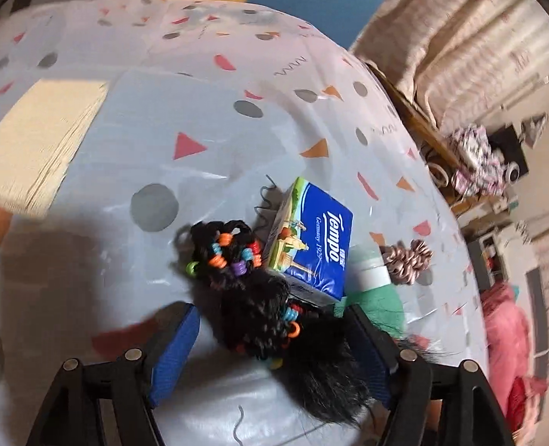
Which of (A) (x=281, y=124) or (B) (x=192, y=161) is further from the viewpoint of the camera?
(A) (x=281, y=124)

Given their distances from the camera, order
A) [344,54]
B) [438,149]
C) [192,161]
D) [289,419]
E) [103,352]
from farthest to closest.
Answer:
[438,149] > [344,54] > [192,161] > [289,419] > [103,352]

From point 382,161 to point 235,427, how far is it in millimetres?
334

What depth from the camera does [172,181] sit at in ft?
0.456

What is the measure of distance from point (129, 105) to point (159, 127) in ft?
0.123

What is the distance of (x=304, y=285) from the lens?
0.129 m

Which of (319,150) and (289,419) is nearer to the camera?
(289,419)

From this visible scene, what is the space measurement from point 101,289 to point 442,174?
106.7 cm

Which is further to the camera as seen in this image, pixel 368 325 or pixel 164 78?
pixel 164 78

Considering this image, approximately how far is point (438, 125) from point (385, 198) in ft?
3.636

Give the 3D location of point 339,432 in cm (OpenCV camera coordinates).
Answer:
(4.7, 14.6, 11.3)

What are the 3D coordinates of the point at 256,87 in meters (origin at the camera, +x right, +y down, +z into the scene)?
(-0.021, -0.170, 0.261)

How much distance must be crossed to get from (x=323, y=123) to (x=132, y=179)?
20.7cm

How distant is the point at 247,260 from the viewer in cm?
11.5

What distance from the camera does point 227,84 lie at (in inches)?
9.33

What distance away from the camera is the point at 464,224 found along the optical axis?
5.654ft

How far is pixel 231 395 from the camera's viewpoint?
10.0cm

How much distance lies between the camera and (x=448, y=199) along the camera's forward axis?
5.054ft

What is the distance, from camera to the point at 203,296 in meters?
0.119

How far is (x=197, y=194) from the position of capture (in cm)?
14.4

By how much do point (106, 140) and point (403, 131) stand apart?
44.6cm

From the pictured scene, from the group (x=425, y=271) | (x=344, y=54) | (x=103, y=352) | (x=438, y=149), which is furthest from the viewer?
(x=438, y=149)

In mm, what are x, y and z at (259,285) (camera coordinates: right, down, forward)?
(-7, 29, 107)
